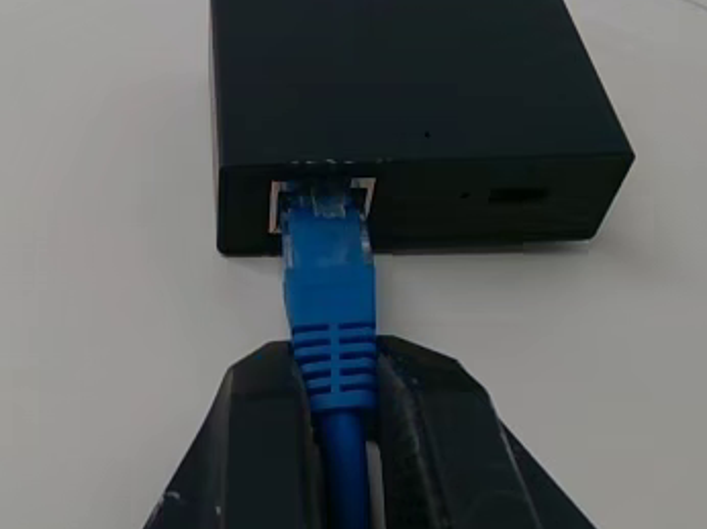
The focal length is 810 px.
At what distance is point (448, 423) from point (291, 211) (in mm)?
49

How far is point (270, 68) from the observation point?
0.120 meters

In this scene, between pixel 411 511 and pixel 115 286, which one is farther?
pixel 115 286

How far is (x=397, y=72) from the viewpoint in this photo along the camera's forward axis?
123 mm

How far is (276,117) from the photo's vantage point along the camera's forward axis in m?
0.115

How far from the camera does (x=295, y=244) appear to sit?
0.349 feet

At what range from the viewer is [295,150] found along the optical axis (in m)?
0.111

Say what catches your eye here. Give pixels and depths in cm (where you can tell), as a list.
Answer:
- blue Ethernet cable (327, 262)
- small black box (405, 92): 12.0 cm

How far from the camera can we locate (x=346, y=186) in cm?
11.5

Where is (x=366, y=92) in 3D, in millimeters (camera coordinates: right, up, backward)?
(2, 25, -119)

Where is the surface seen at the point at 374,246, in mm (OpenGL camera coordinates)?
(3, 3, -126)

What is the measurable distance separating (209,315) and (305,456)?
0.052m

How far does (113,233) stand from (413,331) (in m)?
0.049

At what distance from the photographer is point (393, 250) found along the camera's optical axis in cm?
12.9

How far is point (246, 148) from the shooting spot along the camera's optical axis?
4.36 inches

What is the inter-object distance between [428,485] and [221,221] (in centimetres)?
6.2

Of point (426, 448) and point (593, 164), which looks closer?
point (426, 448)
